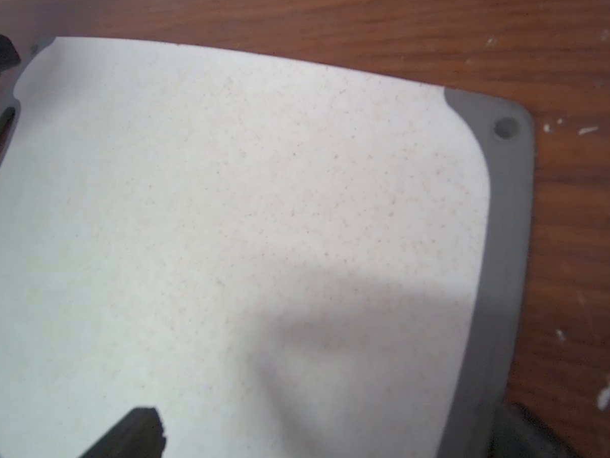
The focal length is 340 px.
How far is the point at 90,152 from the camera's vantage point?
0.204m

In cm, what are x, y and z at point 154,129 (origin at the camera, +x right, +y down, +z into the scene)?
(-8.0, -5.0, 18.4)

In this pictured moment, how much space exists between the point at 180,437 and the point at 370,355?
8.3 cm

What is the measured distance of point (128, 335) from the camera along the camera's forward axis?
0.516 ft

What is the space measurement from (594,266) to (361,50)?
0.113 meters

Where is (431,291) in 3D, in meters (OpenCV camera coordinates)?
(0.042, 0.019, 0.111)

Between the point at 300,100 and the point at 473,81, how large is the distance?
69mm

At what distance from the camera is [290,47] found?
0.162 meters

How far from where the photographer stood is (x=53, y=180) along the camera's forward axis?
21.3 cm

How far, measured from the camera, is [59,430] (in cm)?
16.3

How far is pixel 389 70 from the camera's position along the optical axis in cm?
13.8

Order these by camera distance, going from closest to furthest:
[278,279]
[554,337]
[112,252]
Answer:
[554,337] → [278,279] → [112,252]

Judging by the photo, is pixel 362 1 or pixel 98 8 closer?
pixel 362 1

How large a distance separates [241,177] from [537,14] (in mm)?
127

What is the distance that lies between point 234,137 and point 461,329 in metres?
0.120

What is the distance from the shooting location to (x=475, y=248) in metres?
0.108

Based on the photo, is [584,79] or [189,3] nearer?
[584,79]

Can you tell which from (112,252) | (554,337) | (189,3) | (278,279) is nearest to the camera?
(554,337)

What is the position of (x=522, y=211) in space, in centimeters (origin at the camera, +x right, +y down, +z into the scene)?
(6.9, -0.5, 10.5)

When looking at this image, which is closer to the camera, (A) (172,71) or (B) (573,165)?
(B) (573,165)

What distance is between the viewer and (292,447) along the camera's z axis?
118mm

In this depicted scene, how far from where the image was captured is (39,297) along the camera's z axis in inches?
7.52

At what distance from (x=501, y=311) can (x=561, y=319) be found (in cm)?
1.6
